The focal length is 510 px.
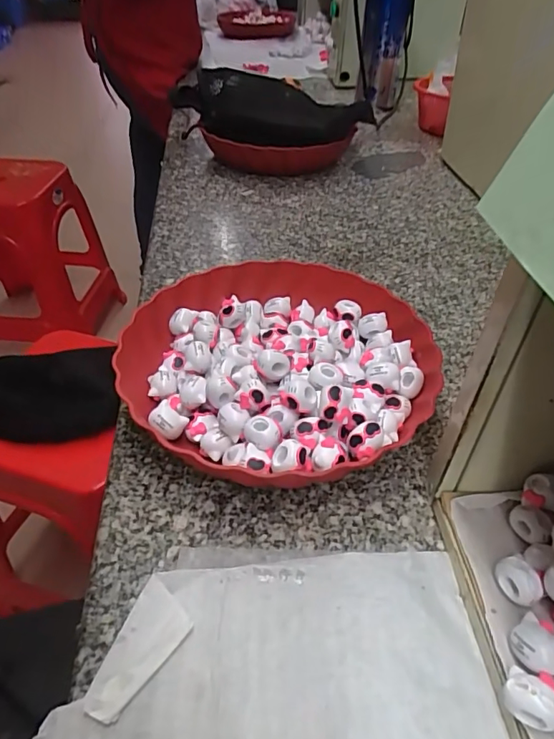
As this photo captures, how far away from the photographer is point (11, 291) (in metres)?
2.010

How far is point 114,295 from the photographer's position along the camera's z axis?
80.81 inches

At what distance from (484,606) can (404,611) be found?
4.3cm

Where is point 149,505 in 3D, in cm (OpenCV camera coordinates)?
(-8.7, 9.3, 34.5)

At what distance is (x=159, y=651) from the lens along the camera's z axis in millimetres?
271

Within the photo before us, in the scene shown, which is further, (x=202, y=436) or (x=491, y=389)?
(x=202, y=436)

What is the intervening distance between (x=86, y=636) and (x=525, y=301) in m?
0.285

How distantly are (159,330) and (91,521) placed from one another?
14.40 inches

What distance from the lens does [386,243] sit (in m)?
0.622

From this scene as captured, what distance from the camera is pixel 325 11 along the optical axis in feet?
4.469

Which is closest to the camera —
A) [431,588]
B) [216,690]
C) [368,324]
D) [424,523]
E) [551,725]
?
[551,725]

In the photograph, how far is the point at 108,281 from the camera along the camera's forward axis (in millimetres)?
2040

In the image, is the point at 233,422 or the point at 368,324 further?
the point at 368,324

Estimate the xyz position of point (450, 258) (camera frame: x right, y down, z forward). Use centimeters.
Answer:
(20.1, -12.9, 58.8)

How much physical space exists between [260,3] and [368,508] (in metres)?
2.068

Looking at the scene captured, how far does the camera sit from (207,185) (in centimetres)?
77.0

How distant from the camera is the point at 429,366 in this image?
0.396 m

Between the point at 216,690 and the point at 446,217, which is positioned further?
the point at 446,217

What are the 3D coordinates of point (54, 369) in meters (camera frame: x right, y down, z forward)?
(-0.329, -0.001, 0.751)

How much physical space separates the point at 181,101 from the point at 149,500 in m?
0.749

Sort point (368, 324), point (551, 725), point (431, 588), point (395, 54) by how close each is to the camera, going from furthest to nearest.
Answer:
point (395, 54)
point (368, 324)
point (431, 588)
point (551, 725)

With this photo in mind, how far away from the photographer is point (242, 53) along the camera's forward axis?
1.588 metres

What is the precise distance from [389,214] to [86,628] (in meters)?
0.588
